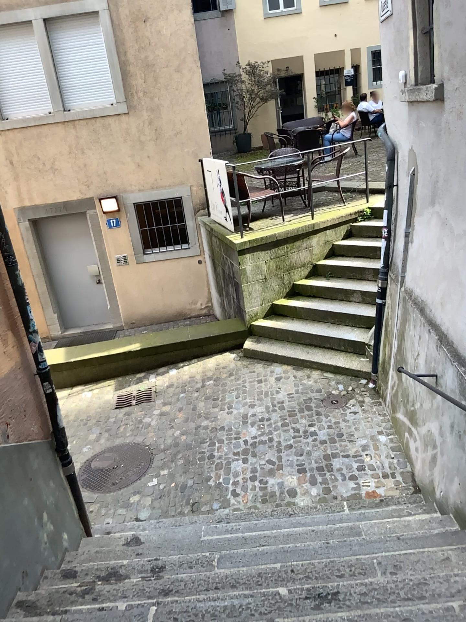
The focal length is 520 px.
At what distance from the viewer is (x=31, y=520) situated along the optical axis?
3.07m

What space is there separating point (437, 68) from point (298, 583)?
3.15 metres

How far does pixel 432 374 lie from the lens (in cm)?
371

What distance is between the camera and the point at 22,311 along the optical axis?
339 centimetres

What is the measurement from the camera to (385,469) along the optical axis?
4.30 meters

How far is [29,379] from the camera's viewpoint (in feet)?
10.7

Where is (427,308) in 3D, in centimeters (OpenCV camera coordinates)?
(147, 3, 390)

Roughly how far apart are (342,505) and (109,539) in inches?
67.5

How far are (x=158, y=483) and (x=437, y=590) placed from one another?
2.83 meters

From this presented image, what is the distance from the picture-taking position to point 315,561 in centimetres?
276

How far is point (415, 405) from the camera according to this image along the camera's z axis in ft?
13.3

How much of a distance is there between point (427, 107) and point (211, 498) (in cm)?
343

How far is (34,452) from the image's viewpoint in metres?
3.18

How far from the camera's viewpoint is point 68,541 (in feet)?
11.6

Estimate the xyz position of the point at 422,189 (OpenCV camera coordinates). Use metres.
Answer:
(1.47, -0.88, 4.00)

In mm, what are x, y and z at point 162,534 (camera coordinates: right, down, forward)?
(-487, 1616, 3639)

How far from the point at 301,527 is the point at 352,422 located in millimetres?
1731
